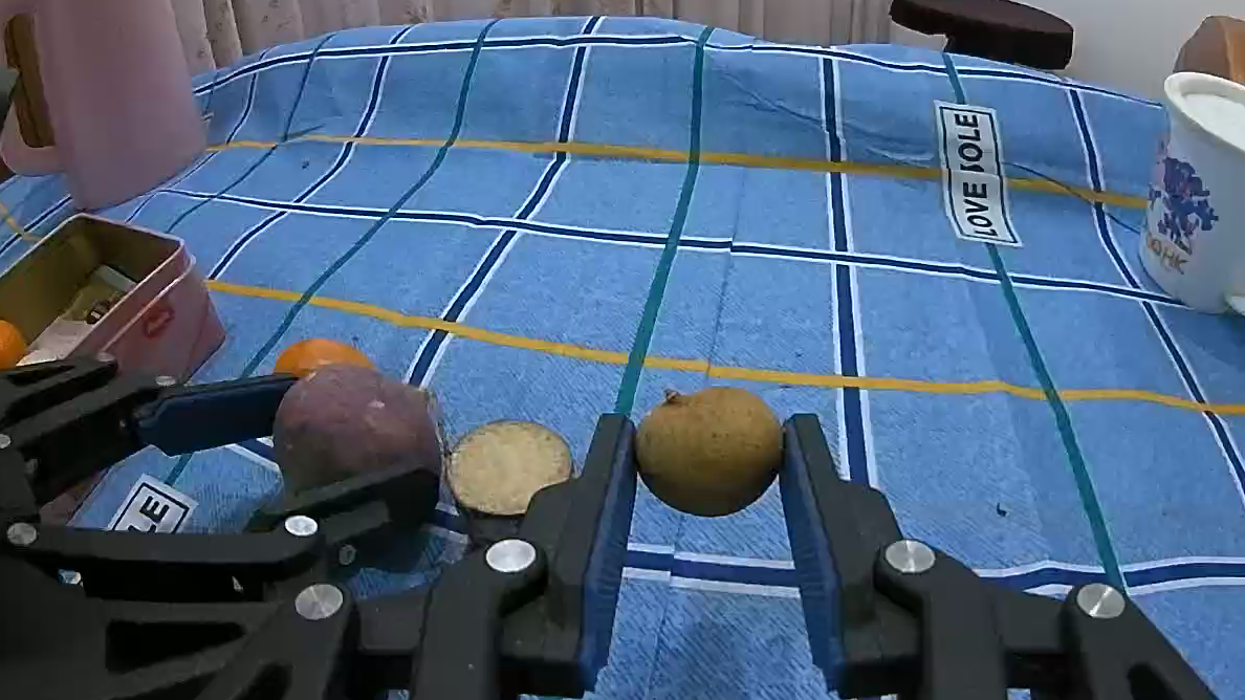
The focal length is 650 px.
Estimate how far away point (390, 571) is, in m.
0.149
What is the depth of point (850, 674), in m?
0.063
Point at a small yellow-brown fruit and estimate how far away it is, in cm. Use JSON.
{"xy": [708, 451], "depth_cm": 10.8}
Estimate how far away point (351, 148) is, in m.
0.375
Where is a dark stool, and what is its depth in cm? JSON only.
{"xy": [977, 25], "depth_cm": 168.5}
